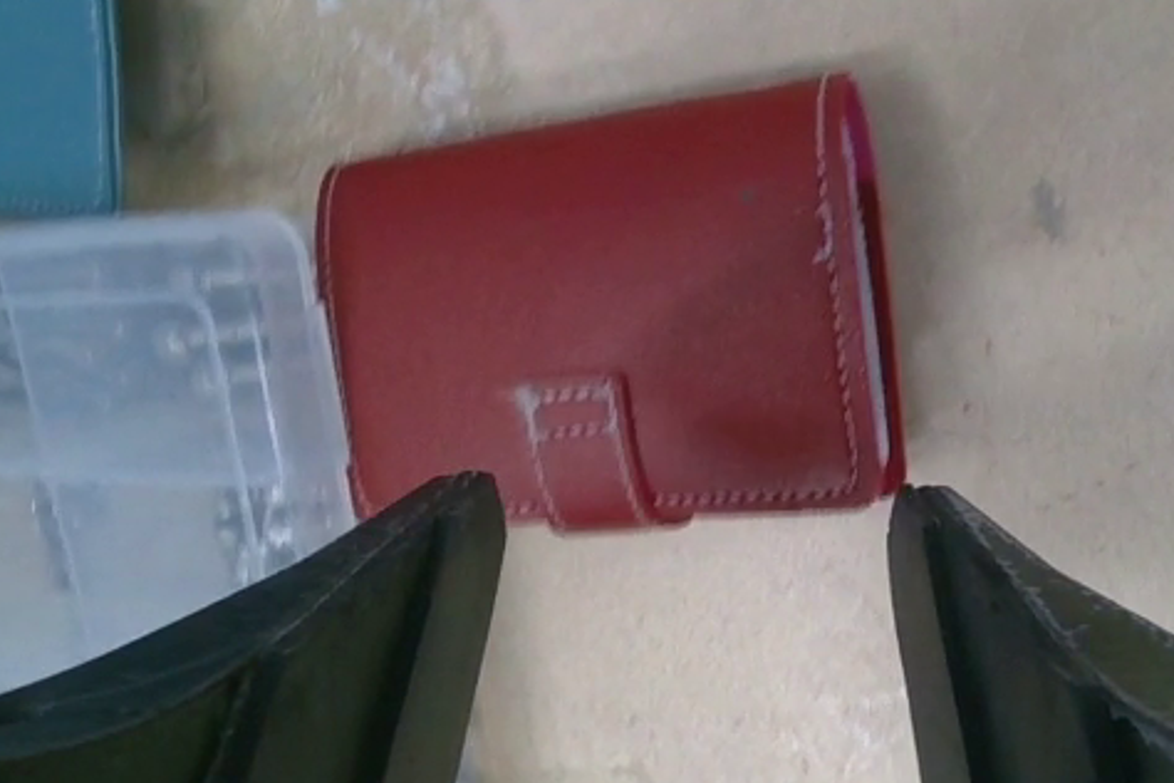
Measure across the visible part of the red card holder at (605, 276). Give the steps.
Physical size ≈ 7.2 cm
Edges: (586, 121), (629, 527)
Size in the image = √((629 − 586)² + (527 − 121)²) = 408 px
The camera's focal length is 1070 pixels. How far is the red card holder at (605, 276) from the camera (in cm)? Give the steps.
Distance = focal length × physical size / size in the image = 1070 × 7.2 / 408 = 18.9 cm
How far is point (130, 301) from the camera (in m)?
0.198
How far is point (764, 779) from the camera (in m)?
0.232
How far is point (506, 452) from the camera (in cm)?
19.1
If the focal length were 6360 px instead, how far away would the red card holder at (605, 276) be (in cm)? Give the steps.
Distance = focal length × physical size / size in the image = 6360 × 7.2 / 408 = 112.2 cm
